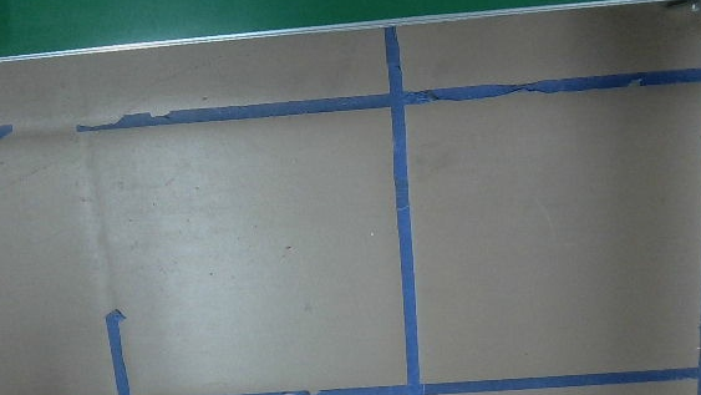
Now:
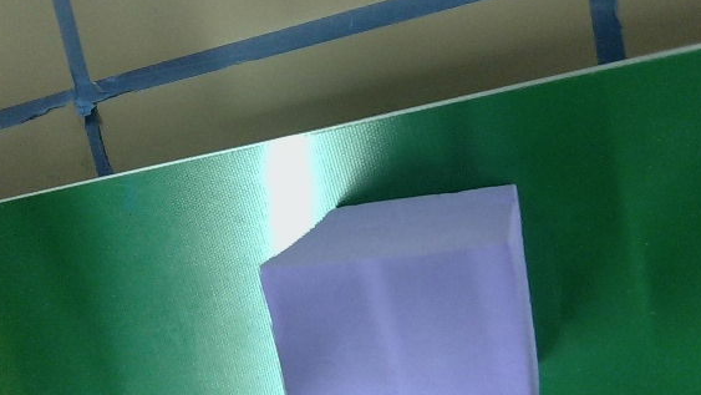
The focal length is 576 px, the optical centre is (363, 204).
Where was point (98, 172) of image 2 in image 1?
out of view
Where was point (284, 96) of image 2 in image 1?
out of view
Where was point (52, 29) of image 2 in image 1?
out of view
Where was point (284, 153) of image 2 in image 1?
out of view
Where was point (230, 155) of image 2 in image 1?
out of view
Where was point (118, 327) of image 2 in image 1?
out of view
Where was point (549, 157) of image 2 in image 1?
out of view
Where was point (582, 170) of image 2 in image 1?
out of view
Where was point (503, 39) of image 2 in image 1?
out of view
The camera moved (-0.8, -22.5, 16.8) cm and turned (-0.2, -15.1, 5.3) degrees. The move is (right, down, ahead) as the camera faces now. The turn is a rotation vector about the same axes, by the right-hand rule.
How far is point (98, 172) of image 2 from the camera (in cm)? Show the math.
Match in image 1: out of view, so can't triangulate
Depth by eye ≈ 29.7 cm
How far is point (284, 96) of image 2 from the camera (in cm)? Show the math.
Match in image 1: out of view, so can't triangulate
Depth by eye ≈ 26.3 cm
